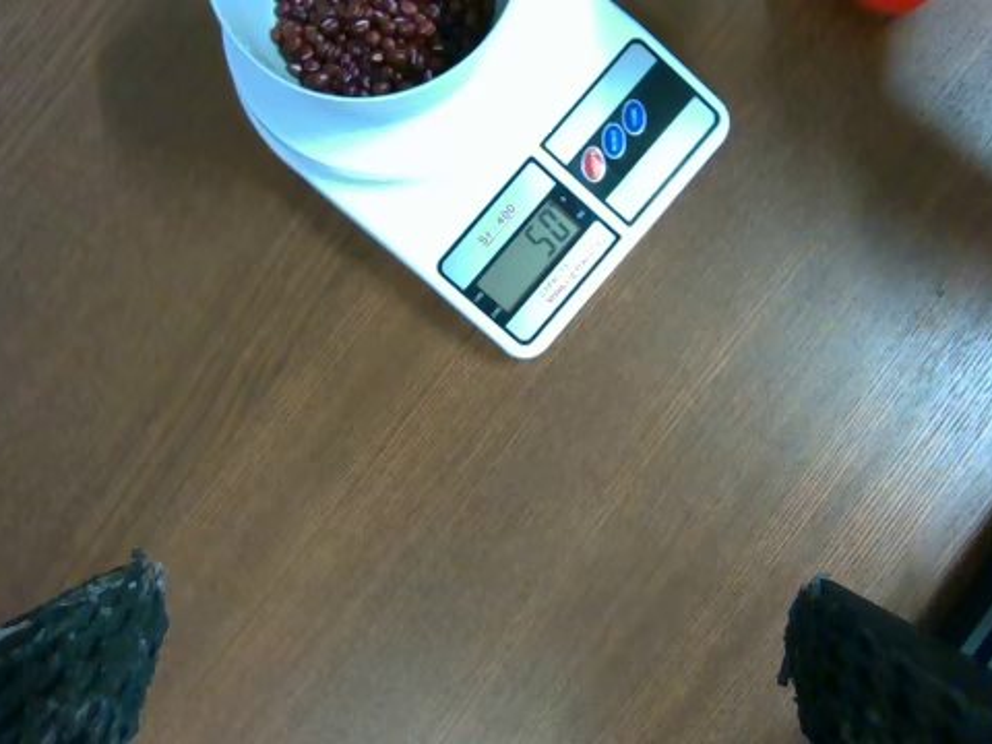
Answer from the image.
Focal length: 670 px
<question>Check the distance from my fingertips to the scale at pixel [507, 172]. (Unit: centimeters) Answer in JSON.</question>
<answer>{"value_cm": 24.3}</answer>
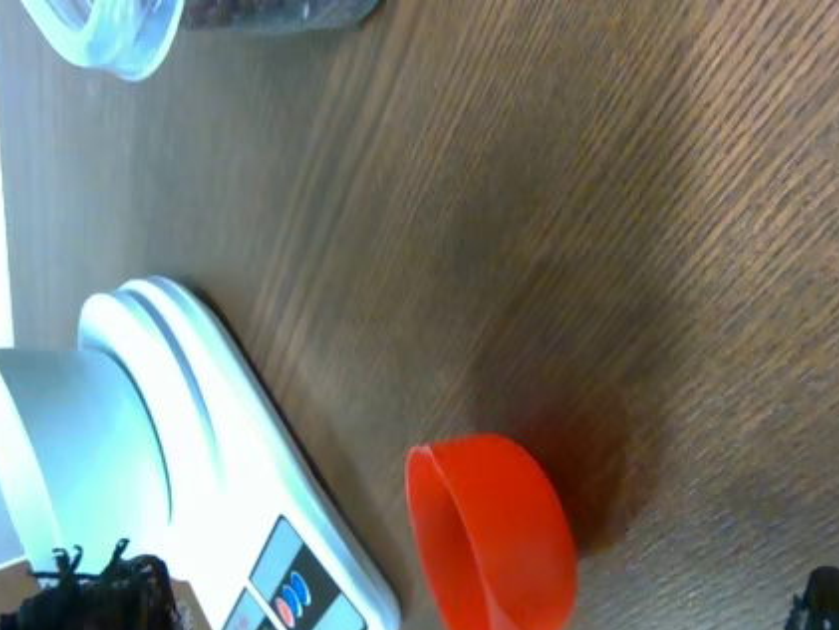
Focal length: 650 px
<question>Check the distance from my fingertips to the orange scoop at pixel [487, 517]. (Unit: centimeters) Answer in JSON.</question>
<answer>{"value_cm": 5.4}</answer>
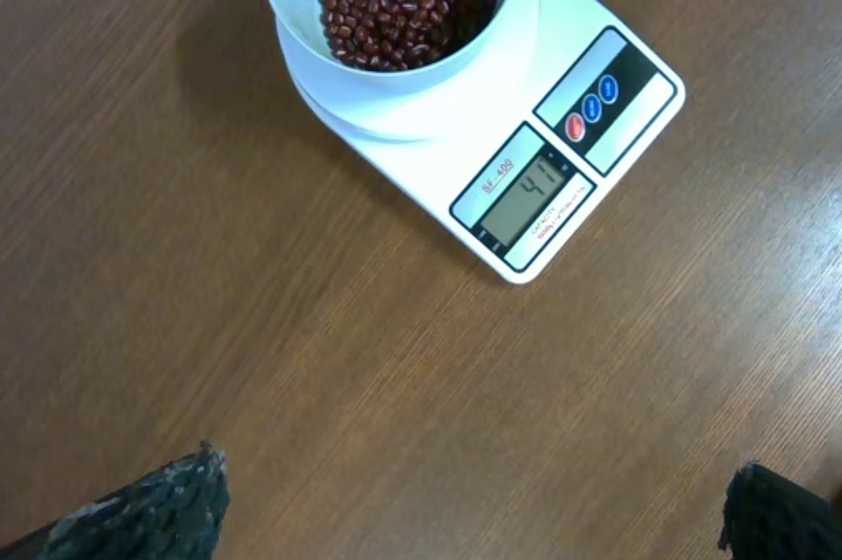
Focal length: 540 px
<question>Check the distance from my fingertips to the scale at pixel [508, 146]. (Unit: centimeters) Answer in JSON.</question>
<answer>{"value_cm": 23.9}</answer>
